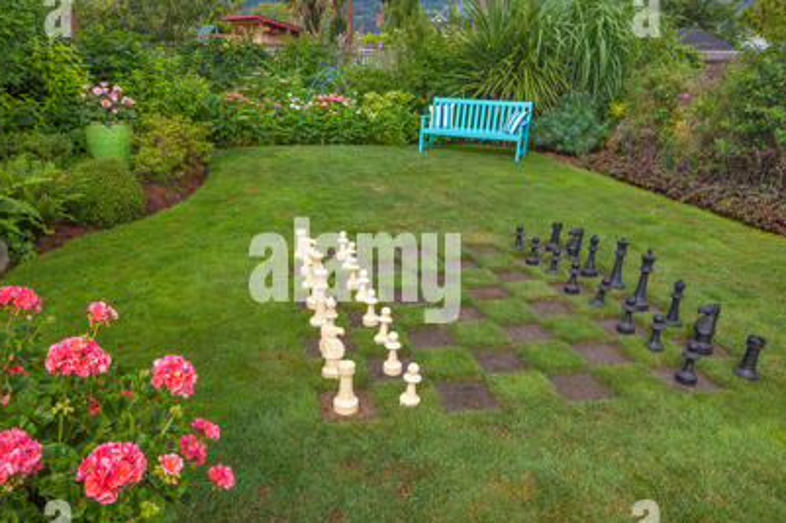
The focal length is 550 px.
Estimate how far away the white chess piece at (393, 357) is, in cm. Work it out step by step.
Edges: (392, 331), (392, 377)
Real size ≈ 30.2 cm
Size in pixels = 377 - 331 = 46 px
Distance = focal length * real size / size in pixels = 550 * 30.2 / 46 = 361.1 cm
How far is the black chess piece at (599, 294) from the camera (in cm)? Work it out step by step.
Edges: (608, 279), (595, 305)
Real size ≈ 25.3 cm
Size in pixels = sqrt((608 - 595)^2 + (305 - 279)^2) = 29 px
Distance = focal length * real size / size in pixels = 550 * 25.3 / 29 = 479.8 cm
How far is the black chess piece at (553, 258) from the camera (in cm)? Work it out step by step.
Edges: (556, 246), (552, 274)
Real size ≈ 27.4 cm
Size in pixels = sqrt((556 - 552)^2 + (274 - 246)^2) = 28 px
Distance = focal length * real size / size in pixels = 550 * 27.4 / 28 = 538.2 cm
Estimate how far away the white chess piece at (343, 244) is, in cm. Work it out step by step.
Edges: (345, 230), (341, 261)
Real size ≈ 29.8 cm
Size in pixels = sqrt((345 - 341)^2 + (261 - 230)^2) = 31 px
Distance = focal length * real size / size in pixels = 550 * 29.8 / 31 = 528.7 cm
